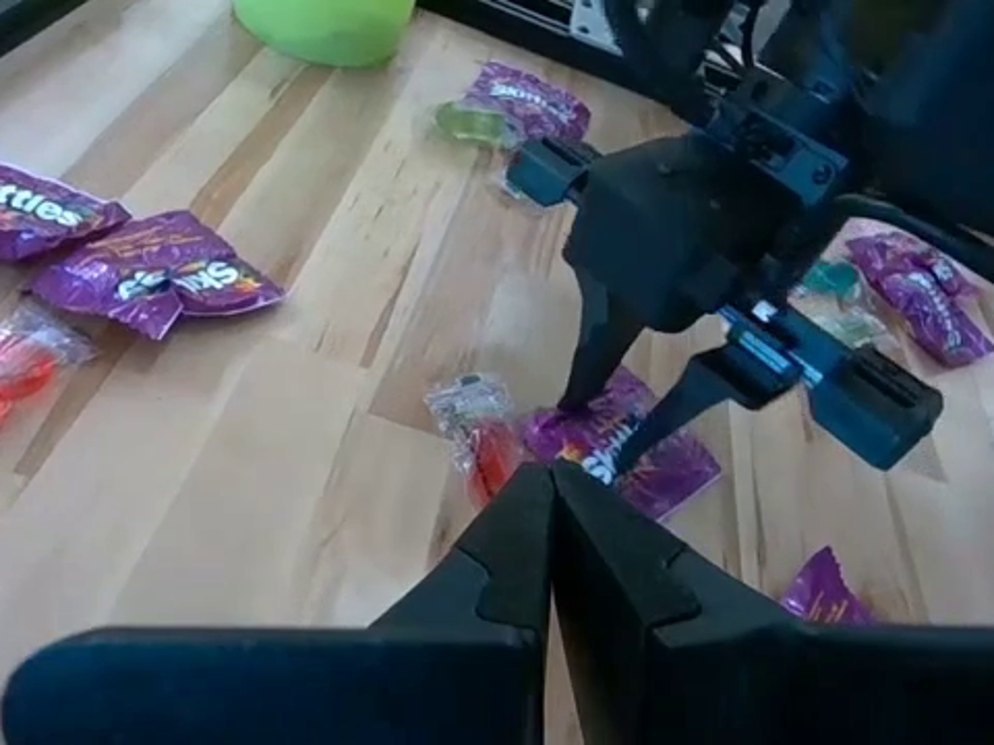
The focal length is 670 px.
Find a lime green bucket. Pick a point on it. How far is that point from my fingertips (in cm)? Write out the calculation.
Where the fingertips would meet: pixel (555, 495), depth ≈ 11.0 cm
Lime green bucket: pixel (334, 32), depth ≈ 40.4 cm
Ahead = object depth − fingertip depth = 40.4 − 11.0 = 29.4 cm
Right of the fingertips ≈ -10.6 cm
Down from the fingertips ≈ -22.9 cm
Total distance = √(ahead² + right² + down²) = √(29.4² + (-10.6)² + (-22.9)²) = 38.7 cm
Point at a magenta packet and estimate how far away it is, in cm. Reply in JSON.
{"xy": [816, 599], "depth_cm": 27.8}
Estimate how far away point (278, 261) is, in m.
0.311
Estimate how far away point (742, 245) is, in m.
0.190
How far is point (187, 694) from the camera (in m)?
0.036
